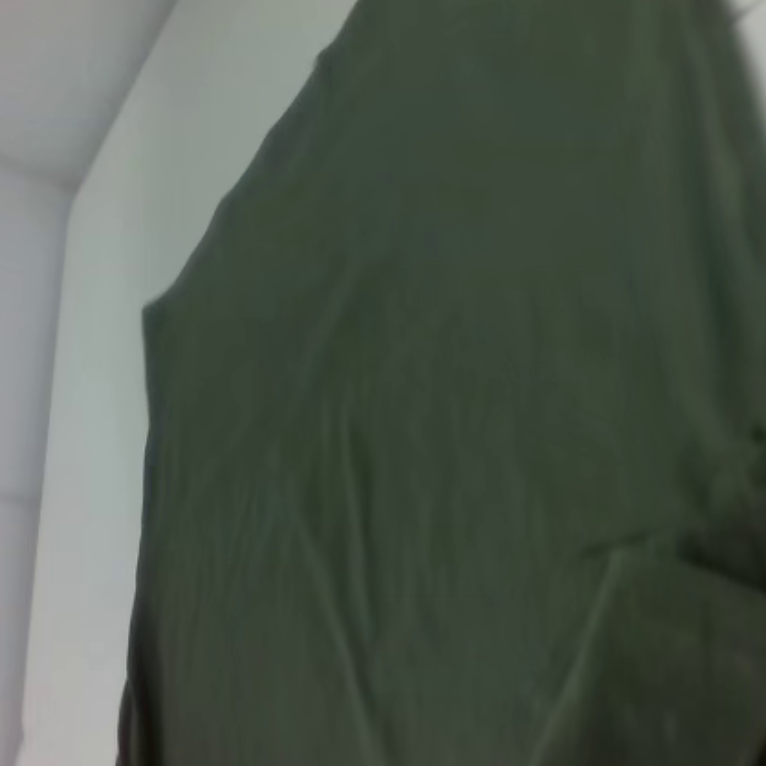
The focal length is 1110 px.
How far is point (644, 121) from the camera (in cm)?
38.8
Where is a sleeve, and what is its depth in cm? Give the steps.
Location: (691, 662)
Endpoints: (568, 676), (759, 752)
Apparent size = sqrt((759 - 568)^2 + (752 - 676)^2) = 206 px
True size: about 5.7 cm
Depth = focal length * true size / apparent size = 1110 * 5.7 / 206 = 30.7 cm
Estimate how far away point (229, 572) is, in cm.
61.5
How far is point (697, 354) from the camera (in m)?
0.331
